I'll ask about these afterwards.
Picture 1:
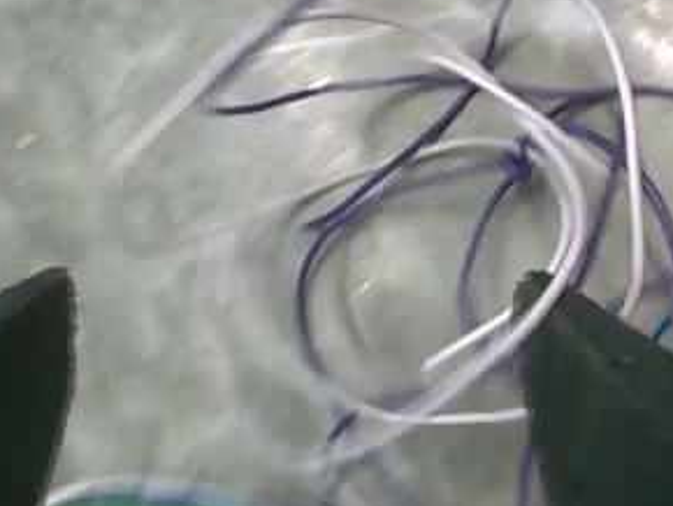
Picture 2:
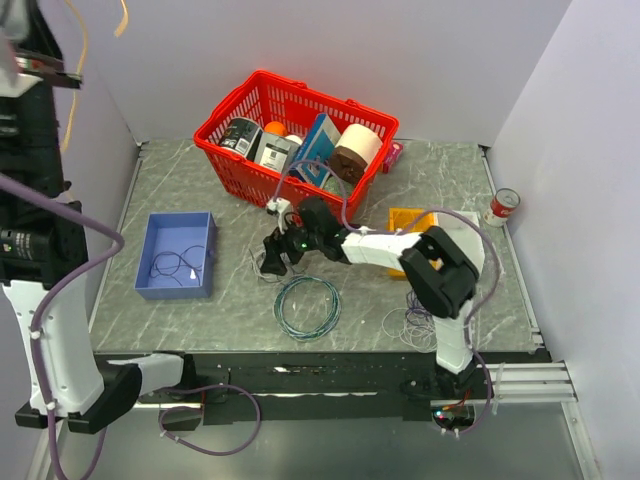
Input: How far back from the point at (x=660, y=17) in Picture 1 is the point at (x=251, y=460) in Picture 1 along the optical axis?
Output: 3.1 centimeters
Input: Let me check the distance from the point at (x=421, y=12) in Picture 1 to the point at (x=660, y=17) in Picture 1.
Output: 5.4 centimeters
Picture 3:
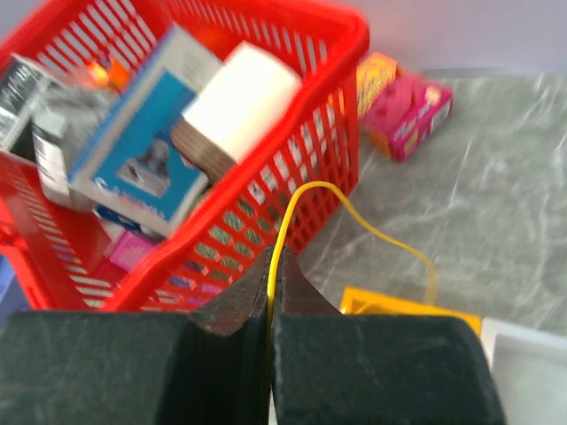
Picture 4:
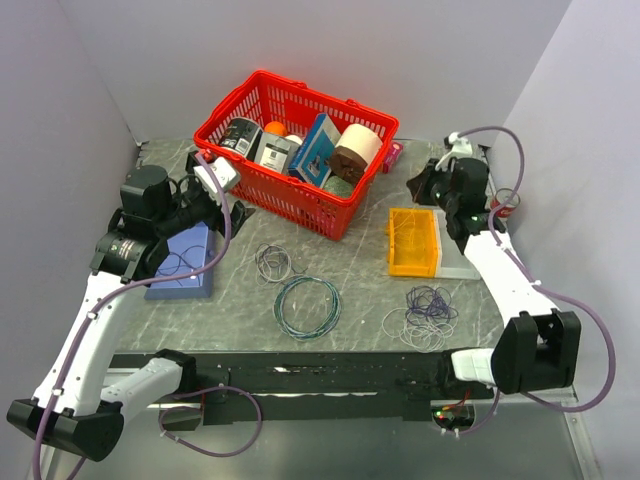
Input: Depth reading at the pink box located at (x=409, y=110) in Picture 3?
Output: 44.7 centimeters
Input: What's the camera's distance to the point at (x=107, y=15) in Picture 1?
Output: 24.6 centimeters
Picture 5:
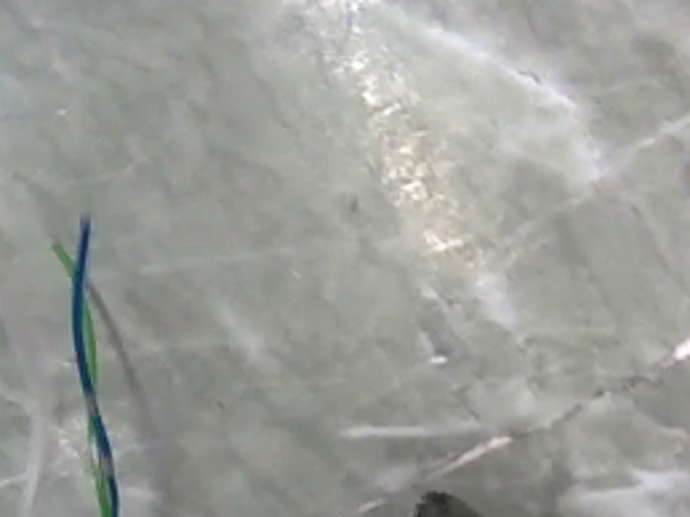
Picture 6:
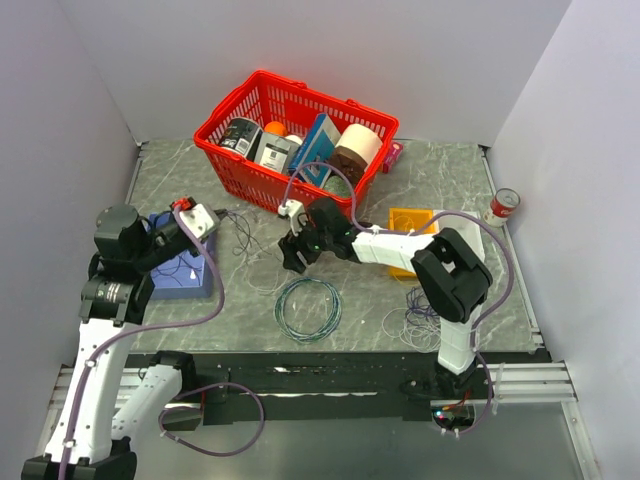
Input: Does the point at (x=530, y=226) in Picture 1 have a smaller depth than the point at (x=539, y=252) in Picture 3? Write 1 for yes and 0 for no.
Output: 1
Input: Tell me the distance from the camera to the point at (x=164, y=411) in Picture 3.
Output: 3.1 centimeters
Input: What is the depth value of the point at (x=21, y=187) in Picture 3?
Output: 37.0 centimeters
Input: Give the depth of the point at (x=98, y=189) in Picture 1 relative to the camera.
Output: 24.4 centimeters
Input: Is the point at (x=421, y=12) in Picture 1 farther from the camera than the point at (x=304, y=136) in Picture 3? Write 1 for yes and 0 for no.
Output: 0
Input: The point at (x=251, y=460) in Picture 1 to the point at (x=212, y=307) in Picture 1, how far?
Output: 3.8 centimeters
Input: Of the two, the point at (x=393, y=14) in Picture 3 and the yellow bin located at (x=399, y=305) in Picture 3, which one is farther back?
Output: the point at (x=393, y=14) in Picture 3
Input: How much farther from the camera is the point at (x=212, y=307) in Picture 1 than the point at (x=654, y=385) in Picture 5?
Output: 4.1 centimeters
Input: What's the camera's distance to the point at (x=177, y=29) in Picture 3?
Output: 33.4 centimeters
